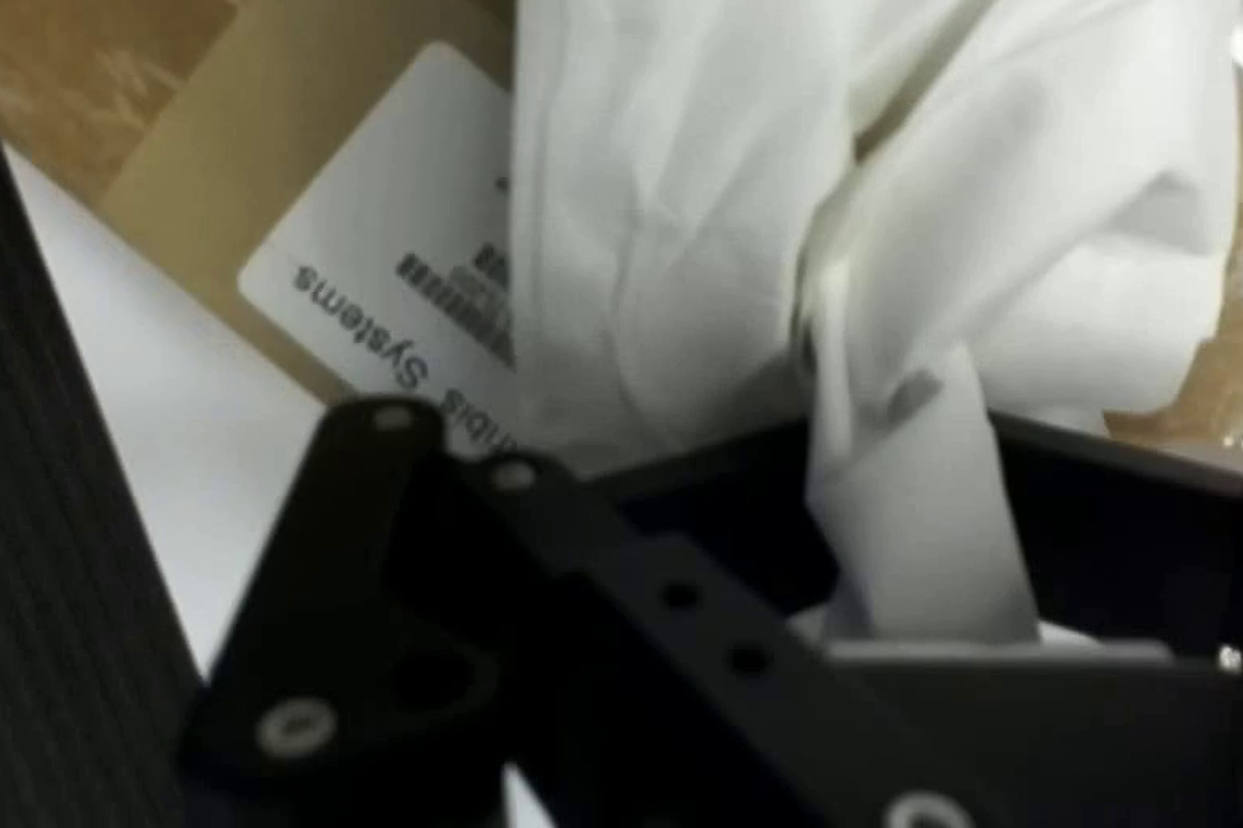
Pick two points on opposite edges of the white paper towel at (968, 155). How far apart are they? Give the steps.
Real span ≈ 8.2 cm
Edge pixels: (516, 142), (1234, 163)
Span in the image = √((1234 - 516)² + (163 - 142)²) = 718 px
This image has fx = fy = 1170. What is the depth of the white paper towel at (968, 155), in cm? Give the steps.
Depth = focal length · real span / span in the image = 1170 · 8.2 / 718 = 13.4 cm
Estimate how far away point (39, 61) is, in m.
0.18
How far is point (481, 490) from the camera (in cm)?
11.1
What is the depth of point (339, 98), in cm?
17.3
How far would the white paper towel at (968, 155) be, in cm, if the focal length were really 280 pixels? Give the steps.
Depth = focal length · real span / span in the image = 280 · 8.2 / 718 = 3.2 cm
